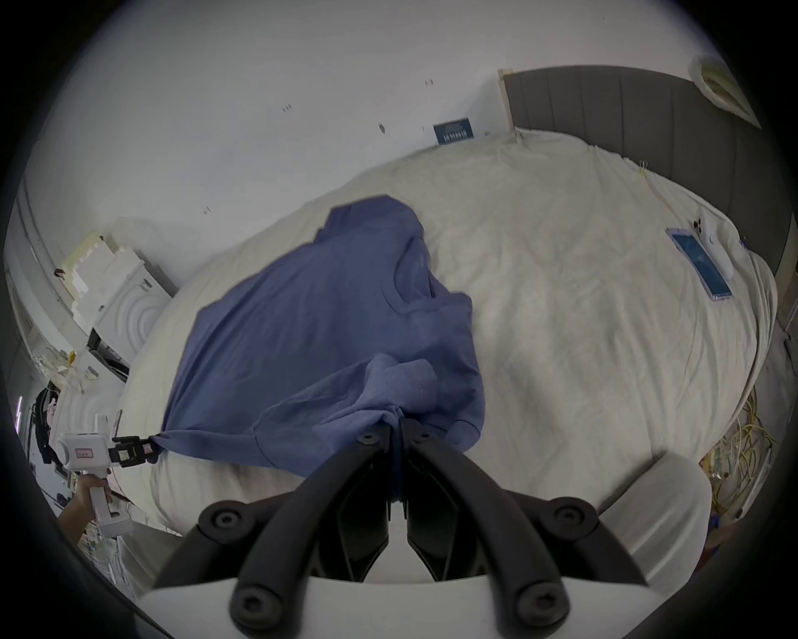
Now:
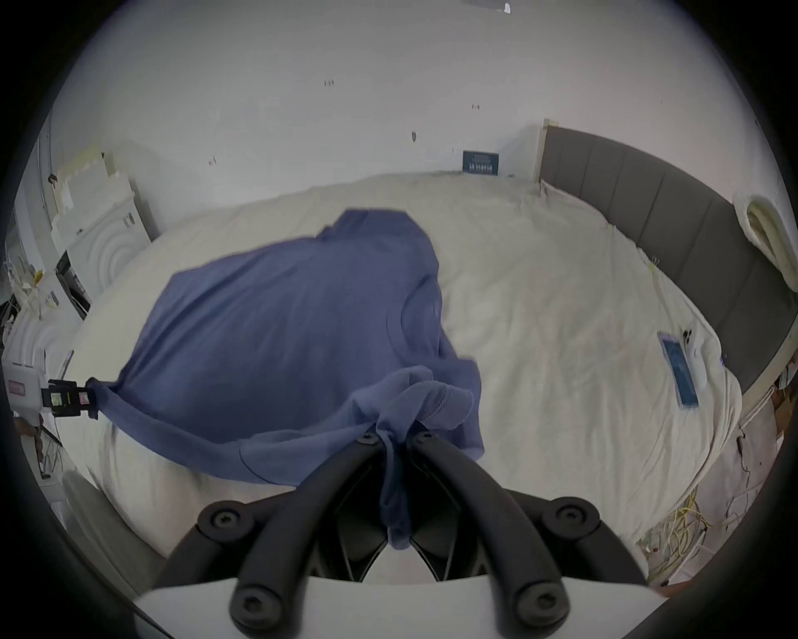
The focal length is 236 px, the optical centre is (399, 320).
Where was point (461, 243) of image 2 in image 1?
[442, 203]
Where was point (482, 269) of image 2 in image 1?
[465, 218]
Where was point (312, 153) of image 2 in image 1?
[295, 173]
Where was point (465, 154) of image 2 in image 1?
[436, 128]
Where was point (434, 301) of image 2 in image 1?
[420, 256]
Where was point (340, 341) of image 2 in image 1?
[343, 314]
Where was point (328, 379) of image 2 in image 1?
[337, 348]
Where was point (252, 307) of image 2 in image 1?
[267, 313]
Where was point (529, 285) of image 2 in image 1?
[513, 218]
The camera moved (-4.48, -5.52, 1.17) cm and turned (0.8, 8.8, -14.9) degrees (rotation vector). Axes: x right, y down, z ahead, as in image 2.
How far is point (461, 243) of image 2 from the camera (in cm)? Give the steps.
In image 1: (442, 203)
Lens distortion: too large to triangulate
Depth by eye ≈ 43.3 cm
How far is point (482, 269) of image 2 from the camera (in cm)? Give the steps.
In image 1: (465, 218)
Lens distortion: too large to triangulate
Depth by eye ≈ 37.5 cm
